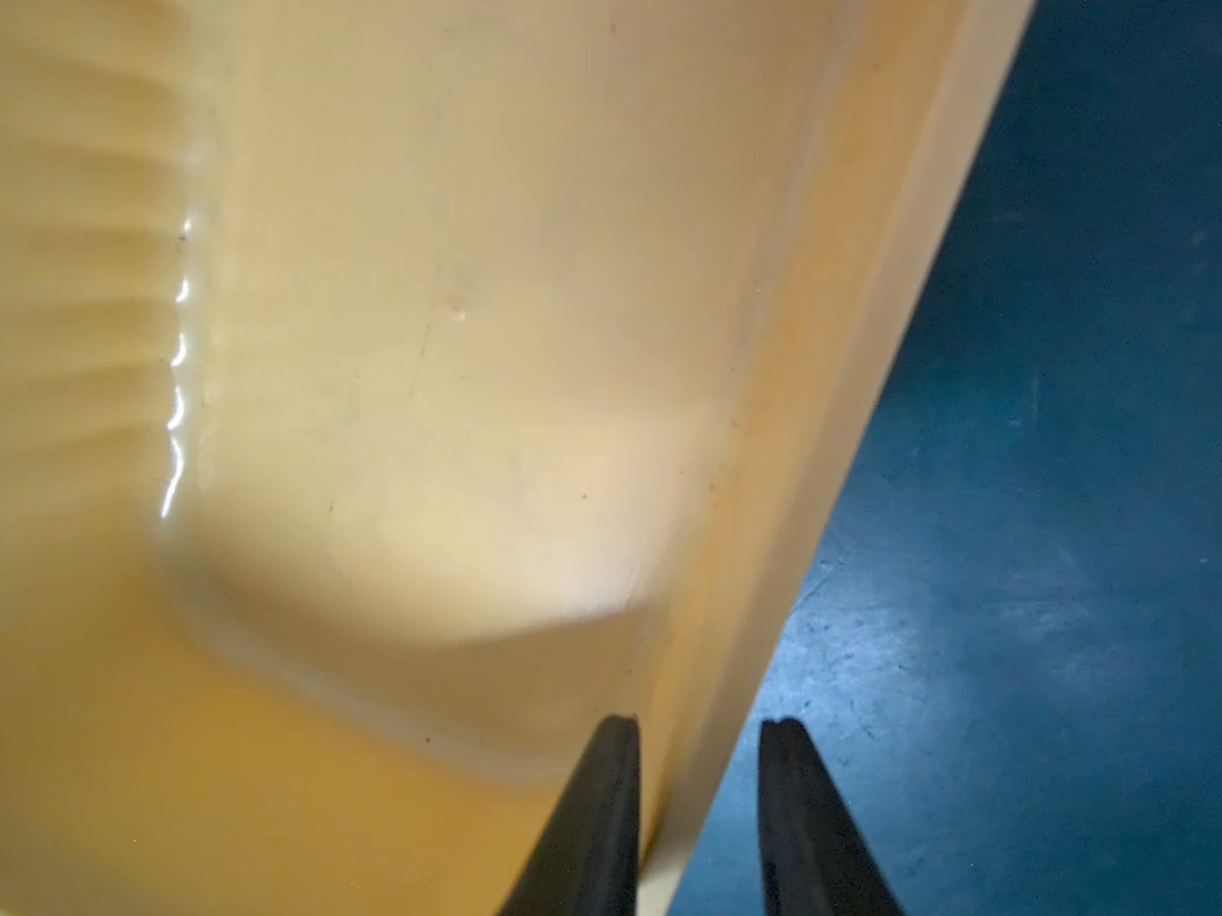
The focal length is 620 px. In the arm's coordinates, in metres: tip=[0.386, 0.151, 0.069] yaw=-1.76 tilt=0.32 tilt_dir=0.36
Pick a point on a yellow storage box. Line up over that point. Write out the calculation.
Yellow storage box: pixel (455, 251)
Where the gripper would land: (677, 761)
Offset right in the picture ≈ -0.062 m
Offset up in the picture ≈ 0.075 m
Picture right, in the arm's axes = (cos(yaw), sin(yaw)) = (cos(-1.76), sin(-1.76)) = (-0.188, -0.982)
Picture up, in the arm's axes = (-sin(yaw), cos(yaw)) = (0.982, -0.188)
Move = offset right × picture right + offset up × picture up = -0.062 × (-0.188, -0.982) + 0.075 × (0.982, -0.188) = (0.085, 0.047) m
Goal = tip + move = (0.386, 0.151) + (0.085, 0.047) = (0.471, 0.198) m
Length of the move = √(0.085² + 0.047²) = 0.097 m
Lined up already (within 0.02 m)? 0.097 ≥ 0.02, so no
